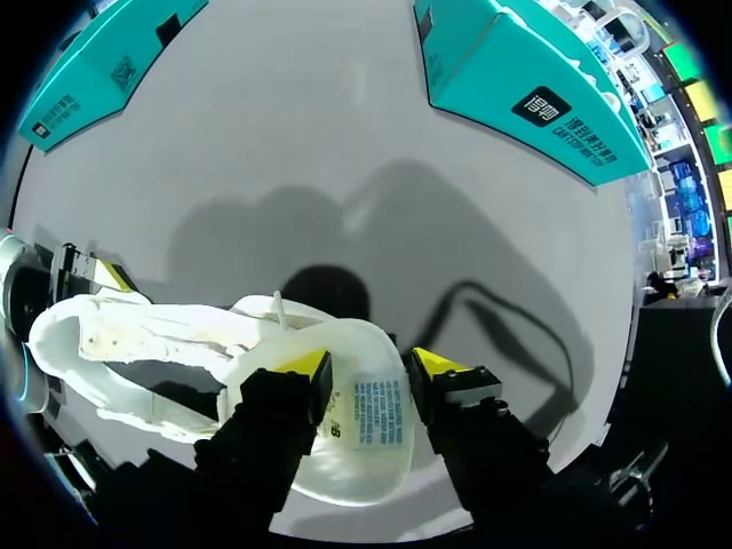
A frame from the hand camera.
Q: Where along the depth axis is pixel <205, 149>, counting from the camera in centimeters?
A: 16.6 cm
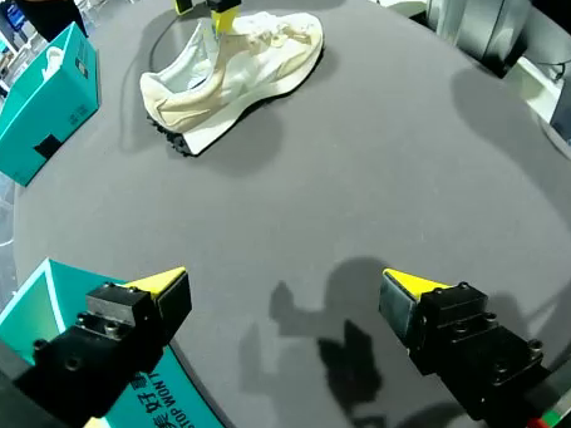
Q: Where along the depth axis is the shoe at <232, 72>, counting from the camera in centimeters?
A: 27.5 cm
